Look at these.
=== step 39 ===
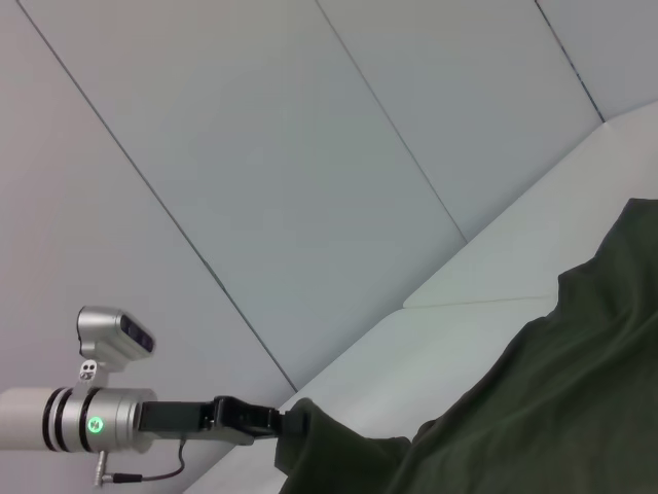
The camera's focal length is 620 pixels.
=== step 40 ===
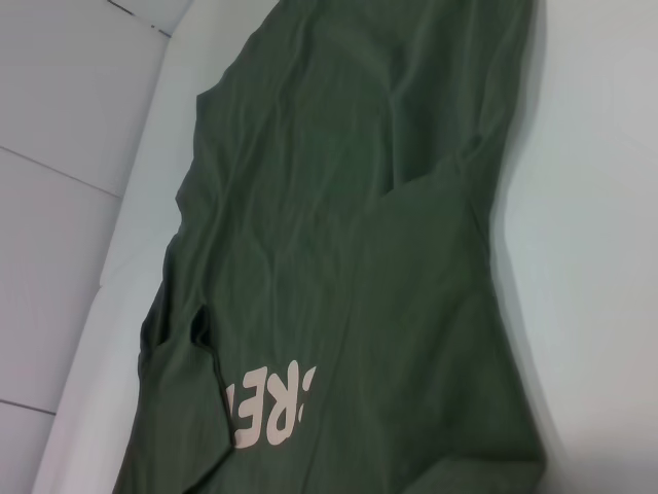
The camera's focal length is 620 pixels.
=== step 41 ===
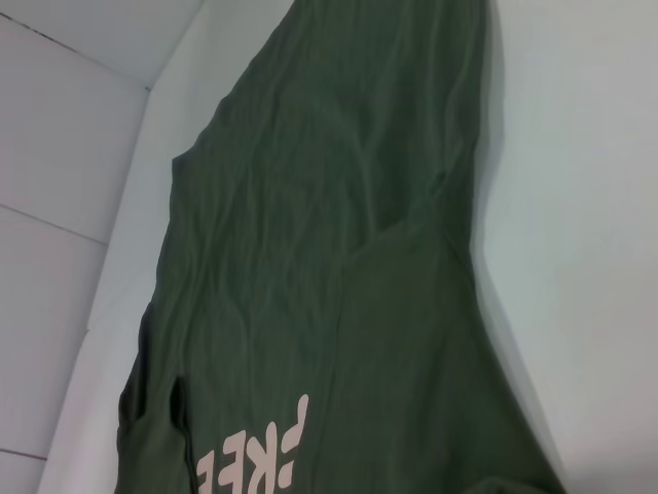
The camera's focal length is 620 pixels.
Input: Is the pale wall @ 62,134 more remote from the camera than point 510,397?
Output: yes
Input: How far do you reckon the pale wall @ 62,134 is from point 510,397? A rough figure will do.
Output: 116 cm
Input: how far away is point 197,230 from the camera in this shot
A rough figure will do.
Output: 69 cm
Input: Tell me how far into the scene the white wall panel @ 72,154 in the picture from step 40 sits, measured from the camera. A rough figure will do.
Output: 112 cm
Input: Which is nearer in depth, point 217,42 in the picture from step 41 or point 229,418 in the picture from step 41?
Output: point 229,418 in the picture from step 41
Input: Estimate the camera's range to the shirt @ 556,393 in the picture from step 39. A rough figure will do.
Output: 48 cm
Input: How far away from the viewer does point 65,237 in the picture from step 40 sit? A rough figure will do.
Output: 106 cm
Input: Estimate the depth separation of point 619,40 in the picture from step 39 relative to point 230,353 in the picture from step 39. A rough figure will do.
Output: 18 cm
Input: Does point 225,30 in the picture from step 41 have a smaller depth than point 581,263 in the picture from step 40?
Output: no
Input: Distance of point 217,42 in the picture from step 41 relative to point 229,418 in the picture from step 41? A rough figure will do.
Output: 71 cm
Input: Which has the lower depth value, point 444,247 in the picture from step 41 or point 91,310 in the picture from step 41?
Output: point 444,247 in the picture from step 41
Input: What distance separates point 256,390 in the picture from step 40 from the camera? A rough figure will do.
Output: 44 cm
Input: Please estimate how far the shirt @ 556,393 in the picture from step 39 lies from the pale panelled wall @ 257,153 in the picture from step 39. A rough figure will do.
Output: 61 cm
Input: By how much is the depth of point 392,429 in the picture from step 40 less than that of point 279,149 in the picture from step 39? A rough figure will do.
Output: 67 cm
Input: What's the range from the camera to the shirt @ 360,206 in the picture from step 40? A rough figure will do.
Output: 41 cm
